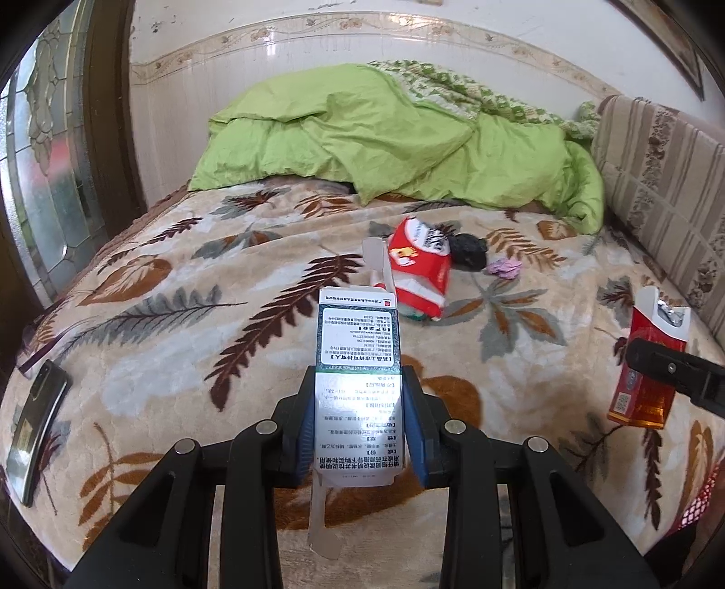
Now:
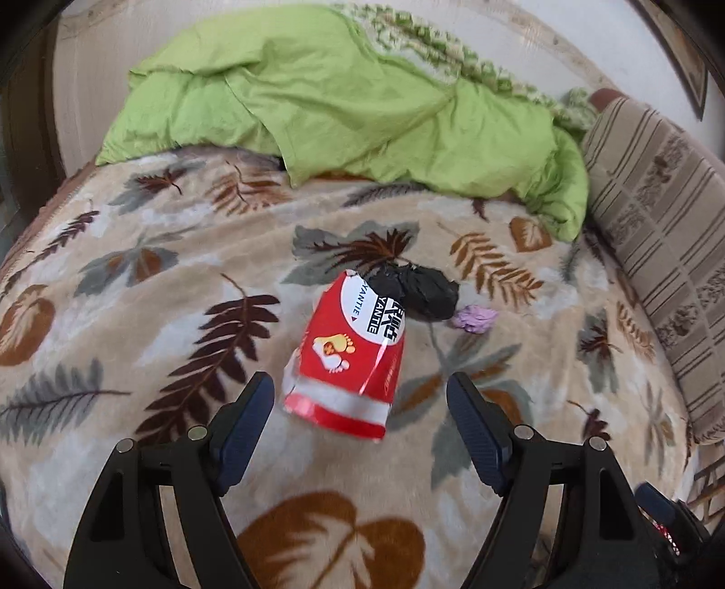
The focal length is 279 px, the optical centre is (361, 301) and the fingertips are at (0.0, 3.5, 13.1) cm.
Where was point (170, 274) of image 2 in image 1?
[280, 241]
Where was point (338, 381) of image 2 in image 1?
[408, 270]
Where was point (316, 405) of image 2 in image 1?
[395, 287]
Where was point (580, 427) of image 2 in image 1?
[610, 346]
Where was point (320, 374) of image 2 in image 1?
[396, 267]
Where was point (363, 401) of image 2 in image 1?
[425, 287]
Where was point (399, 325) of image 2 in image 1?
[445, 244]
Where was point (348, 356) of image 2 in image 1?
[413, 258]
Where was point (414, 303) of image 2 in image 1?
[457, 257]
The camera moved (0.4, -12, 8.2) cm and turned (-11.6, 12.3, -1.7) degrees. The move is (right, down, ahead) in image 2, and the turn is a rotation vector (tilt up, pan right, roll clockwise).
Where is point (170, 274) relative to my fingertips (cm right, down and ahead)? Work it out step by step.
Same point in image 1: (280, 241)
Lens distortion: significant, but it mostly cancels in the depth
Without the rotation = (280, 241) rotated by (11.6, -12.3, 1.7) degrees = (203, 165)
Shift in y = 165 - 274 = -109 px
Pixels from centre = 165 - 301 = -136 px
Depth = (focal length * move down - pixels from centre * move ahead) / shift = (279 * (-12) - (-136) * 8.2) / (-109) = (-3348 - (-1115.2)) / (-109) = -2232.8 / (-109) = 20.5 cm
Right of the camera ~ -17.0 cm
Down from the camera ~ -2.4 cm
From the fingertips = (right, down, depth) - fingertips = (-17.0, -2.4, 20.5) - (0.0, 3.5, 13.1) = (-17.0, -5.9, 7.4) cm
Between the fingers? no
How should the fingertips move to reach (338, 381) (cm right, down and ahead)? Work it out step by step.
Same point in image 1: (408, 270)
Lens distortion: small
Without the rotation = (408, 270) rotated by (11.6, -12.3, 1.7) degrees = (350, 212)
Shift in y = 212 - 381 = -169 px
Pixels from centre = 212 - 301 = -89 px
Depth = (focal length * move down - pixels from centre * move ahead) / shift = (279 * (-12) - (-89) * 8.2) / (-169) = (-3348 - (-729.8)) / (-169) = -2618.2 / (-169) = 15.5 cm
Right of the camera ~ -1.3 cm
Down from the camera ~ 4.6 cm
From the fingertips = (right, down, depth) - fingertips = (-1.3, 4.6, 15.5) - (0.0, 3.5, 13.1) = (-1.3, 1.1, 2.4) cm
Between the fingers? no
